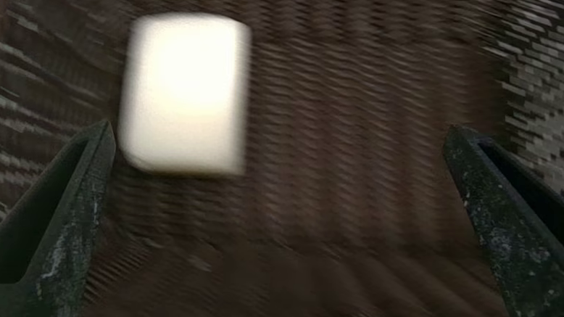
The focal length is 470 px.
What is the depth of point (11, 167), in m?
0.197
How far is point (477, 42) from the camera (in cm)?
28.8
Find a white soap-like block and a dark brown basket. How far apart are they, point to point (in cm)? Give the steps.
White soap-like block: at (186, 75), depth ≈ 26.2 cm
Dark brown basket: at (480, 7), depth ≈ 26.8 cm
Gap in the image plane ≈ 17.3 cm
Depth gap = 26.8 − 26.2 = 0.6 cm
Total distance = √(gap in the image plane² + depth gap²) = √(17.3² + 0.6²) = 17.3 cm
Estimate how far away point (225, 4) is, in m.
0.271
